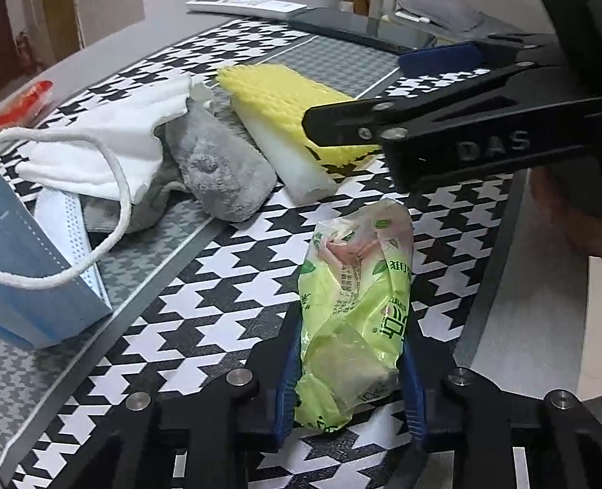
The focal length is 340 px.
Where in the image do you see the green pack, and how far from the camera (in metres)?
(354,326), 0.096 metres

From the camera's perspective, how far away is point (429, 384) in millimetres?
76

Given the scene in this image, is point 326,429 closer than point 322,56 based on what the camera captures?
Yes

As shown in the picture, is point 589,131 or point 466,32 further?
point 466,32

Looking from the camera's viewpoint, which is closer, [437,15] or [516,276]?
[516,276]

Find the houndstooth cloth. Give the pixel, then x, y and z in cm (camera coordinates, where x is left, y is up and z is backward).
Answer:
[212, 282], at (3.8, -1.6, -14.4)

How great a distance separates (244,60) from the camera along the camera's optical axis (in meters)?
0.279

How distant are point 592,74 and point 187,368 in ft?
0.572

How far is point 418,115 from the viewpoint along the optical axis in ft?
0.333

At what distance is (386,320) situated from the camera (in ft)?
0.317

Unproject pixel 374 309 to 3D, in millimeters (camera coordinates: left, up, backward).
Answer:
(-21, -19, -99)

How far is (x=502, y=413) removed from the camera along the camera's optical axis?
0.196 feet

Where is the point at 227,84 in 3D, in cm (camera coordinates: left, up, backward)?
(5.0, 10.1, -20.0)

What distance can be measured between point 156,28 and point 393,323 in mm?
472

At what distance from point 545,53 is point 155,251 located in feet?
0.658

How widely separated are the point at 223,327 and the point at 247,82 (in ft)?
0.492

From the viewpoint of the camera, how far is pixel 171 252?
15.3 cm

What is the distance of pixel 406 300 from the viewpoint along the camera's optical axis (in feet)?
0.338

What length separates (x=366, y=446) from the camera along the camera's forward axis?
0.339 feet
